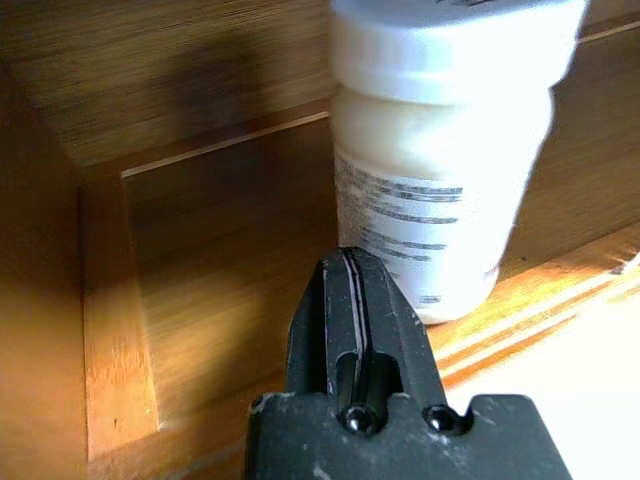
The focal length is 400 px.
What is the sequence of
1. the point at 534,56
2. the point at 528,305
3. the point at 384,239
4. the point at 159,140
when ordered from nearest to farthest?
the point at 534,56 < the point at 384,239 < the point at 528,305 < the point at 159,140

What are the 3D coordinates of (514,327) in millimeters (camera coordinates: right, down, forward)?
(64, 28, 130)

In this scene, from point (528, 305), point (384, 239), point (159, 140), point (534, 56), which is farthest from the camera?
point (159, 140)

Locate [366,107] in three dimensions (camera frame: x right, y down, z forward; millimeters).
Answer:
(10, -29, 85)

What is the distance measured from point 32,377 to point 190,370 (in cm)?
4.9

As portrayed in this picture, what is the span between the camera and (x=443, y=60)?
0.070 metres

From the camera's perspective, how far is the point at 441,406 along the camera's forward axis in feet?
0.202

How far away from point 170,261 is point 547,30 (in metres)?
0.150

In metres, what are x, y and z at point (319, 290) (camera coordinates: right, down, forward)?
(0.000, 0.011, 0.087)

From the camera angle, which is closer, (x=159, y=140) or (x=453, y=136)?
(x=453, y=136)

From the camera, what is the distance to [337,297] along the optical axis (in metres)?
0.081

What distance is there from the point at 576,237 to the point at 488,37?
0.395 feet

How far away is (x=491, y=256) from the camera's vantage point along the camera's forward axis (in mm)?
112

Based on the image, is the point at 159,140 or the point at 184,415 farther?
the point at 159,140

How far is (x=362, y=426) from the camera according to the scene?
0.061 m

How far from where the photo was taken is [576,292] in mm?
142

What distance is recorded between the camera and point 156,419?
4.67 inches

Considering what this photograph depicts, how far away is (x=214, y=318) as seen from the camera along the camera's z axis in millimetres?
142

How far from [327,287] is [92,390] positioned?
0.090 meters

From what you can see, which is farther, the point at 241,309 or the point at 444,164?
the point at 241,309

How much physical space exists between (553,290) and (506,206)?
0.201 ft

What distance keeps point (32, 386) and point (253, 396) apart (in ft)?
0.197

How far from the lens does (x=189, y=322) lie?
0.473 ft
